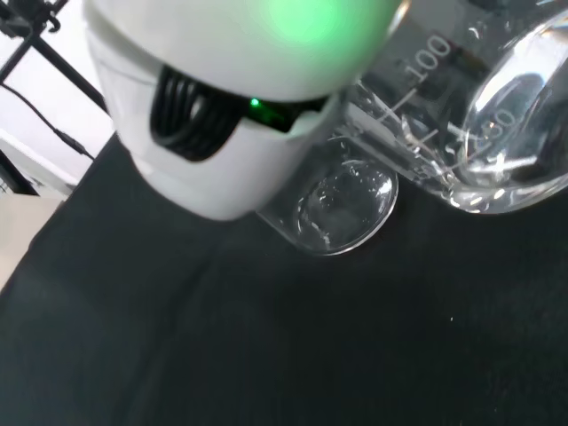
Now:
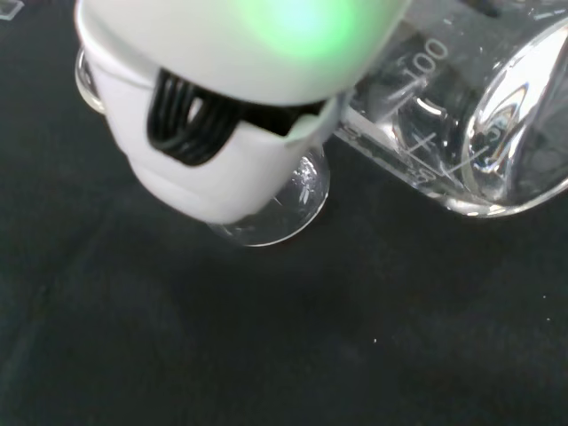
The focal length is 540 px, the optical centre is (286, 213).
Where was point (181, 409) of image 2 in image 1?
[279, 408]
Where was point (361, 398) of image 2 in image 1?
[439, 376]
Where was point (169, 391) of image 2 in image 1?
[269, 394]
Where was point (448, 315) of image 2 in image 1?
[518, 283]
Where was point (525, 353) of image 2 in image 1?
out of view
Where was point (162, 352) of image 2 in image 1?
[262, 361]
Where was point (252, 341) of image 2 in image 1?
[336, 339]
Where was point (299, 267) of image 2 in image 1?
[373, 266]
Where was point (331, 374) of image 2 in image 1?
[409, 358]
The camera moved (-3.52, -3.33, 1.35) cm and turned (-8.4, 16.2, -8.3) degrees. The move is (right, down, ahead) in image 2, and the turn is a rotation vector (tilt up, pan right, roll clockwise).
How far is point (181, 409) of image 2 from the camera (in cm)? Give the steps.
Same point in image 1: (279, 408)
Lens distortion: small
With the camera's turn undone = (279, 408) rotated by (8.4, -16.2, 8.3) degrees = (102, 316)
Parallax in y = 316 - 409 = -93 px
Pixels from centre = 316 - 213 = 103 px
Depth = (focal length * move down - pixels from centre * move ahead) / parallax = (540 * (-3.33) - 103 * 1.35) / (-93) = (-1798.2 - 139.05) / (-93) = -1937.25 / (-93) = 20.8 cm
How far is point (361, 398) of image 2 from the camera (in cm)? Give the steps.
Same point in image 1: (439, 376)
Lens distortion: small
With the camera's turn undone = (439, 376) rotated by (8.4, -16.2, 8.3) degrees = (263, 297)
Parallax in y = 297 - 398 = -101 px
Pixels from centre = 297 - 213 = 84 px
Depth = (focal length * move down - pixels from centre * move ahead) / parallax = (540 * (-3.33) - 84 * 1.35) / (-101) = (-1798.2 - 113.4) / (-101) = -1911.6 / (-101) = 18.9 cm
